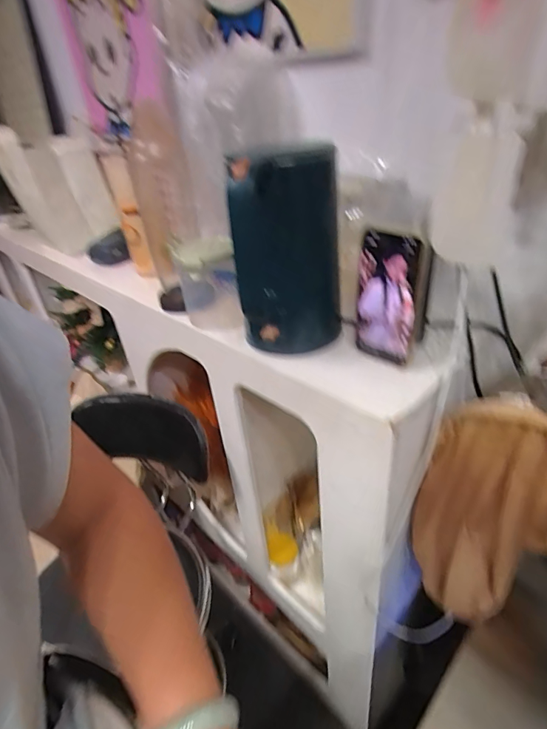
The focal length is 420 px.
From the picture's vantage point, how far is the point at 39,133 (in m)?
1.282

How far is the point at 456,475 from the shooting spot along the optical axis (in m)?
0.500

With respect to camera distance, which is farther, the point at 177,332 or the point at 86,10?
the point at 86,10

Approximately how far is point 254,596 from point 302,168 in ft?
3.808

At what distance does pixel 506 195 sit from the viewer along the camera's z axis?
46.8 centimetres

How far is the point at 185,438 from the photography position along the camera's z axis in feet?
2.648

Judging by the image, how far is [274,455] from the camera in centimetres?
90.5

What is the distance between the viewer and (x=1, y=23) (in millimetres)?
1268

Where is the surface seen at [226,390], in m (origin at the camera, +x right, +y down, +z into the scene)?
(-0.074, 0.040, 0.662)

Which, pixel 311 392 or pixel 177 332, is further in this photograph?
pixel 177 332

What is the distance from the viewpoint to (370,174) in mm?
602

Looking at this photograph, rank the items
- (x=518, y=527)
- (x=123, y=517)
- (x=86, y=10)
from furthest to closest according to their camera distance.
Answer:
(x=86, y=10) → (x=518, y=527) → (x=123, y=517)

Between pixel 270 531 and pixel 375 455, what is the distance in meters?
0.546

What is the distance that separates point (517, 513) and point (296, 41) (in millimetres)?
669

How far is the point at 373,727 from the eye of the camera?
955 millimetres

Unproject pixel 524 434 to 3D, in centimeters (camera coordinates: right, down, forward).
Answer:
(25.4, 7.1, 42.4)

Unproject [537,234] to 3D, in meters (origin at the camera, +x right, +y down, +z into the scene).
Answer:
(0.308, -0.151, 0.487)

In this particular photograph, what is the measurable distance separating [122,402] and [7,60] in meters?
1.230

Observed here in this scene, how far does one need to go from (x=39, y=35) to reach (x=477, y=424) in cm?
144.2

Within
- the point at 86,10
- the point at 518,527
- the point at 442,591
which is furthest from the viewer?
the point at 86,10

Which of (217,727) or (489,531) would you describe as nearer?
(217,727)

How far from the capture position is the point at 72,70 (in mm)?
1062

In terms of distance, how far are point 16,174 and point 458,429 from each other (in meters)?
1.069
